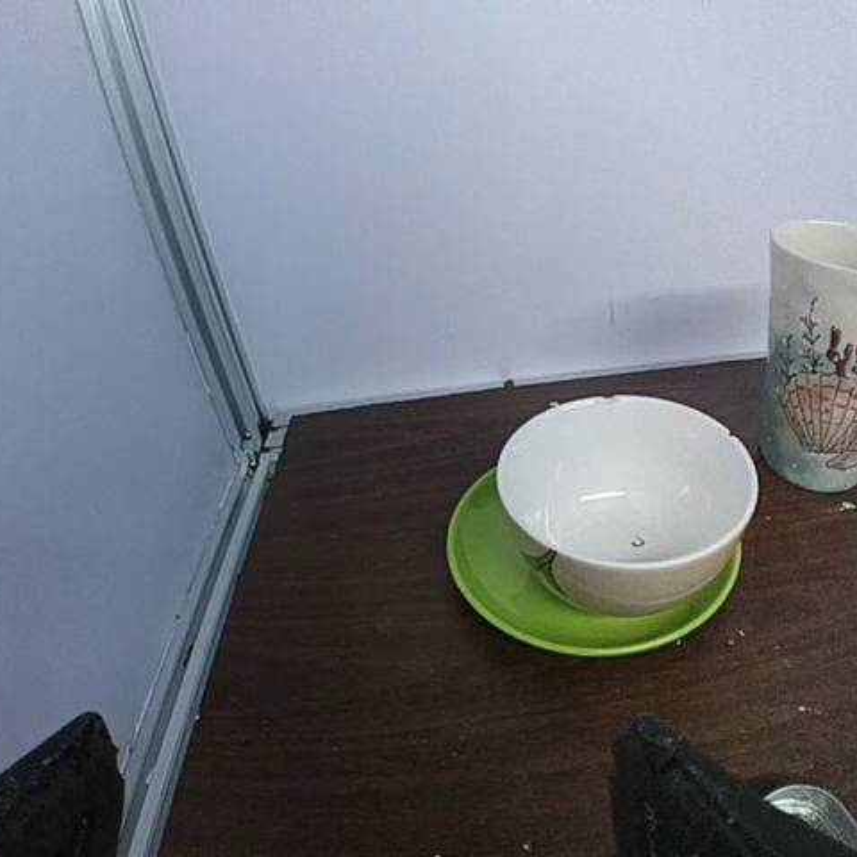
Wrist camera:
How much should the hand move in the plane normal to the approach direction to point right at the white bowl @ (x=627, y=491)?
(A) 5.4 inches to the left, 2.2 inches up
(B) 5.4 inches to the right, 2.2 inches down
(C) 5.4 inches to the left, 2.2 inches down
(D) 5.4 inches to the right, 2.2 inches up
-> B
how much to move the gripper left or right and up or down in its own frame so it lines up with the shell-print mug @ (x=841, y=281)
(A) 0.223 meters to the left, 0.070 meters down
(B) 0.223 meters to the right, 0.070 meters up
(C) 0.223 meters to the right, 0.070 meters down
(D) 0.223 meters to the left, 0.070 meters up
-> B
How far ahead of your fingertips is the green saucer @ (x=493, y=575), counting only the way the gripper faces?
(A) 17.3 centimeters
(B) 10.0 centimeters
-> A
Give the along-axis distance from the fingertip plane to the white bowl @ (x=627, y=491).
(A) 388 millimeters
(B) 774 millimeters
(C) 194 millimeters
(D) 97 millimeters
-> C
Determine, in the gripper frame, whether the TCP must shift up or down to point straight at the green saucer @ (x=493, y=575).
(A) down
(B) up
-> A
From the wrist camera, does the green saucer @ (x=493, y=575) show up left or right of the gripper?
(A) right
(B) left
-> A
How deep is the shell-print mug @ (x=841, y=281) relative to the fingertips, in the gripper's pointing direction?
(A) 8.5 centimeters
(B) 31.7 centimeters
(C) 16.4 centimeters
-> C
